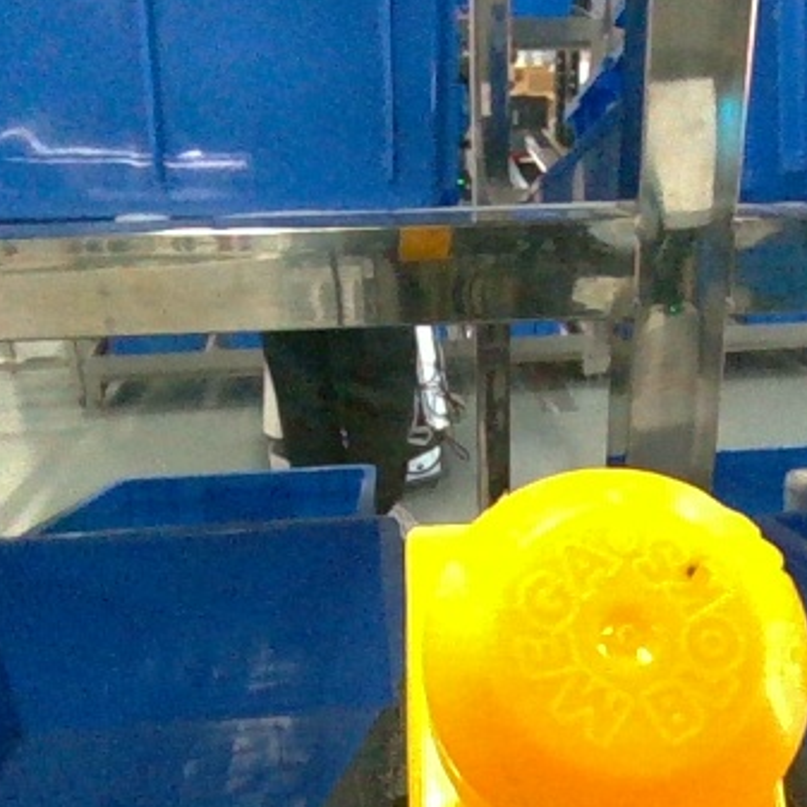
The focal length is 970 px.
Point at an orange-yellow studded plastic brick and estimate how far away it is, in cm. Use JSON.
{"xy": [611, 640], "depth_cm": 6.4}
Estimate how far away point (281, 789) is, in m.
0.733
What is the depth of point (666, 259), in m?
0.379
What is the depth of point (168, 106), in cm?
42.4
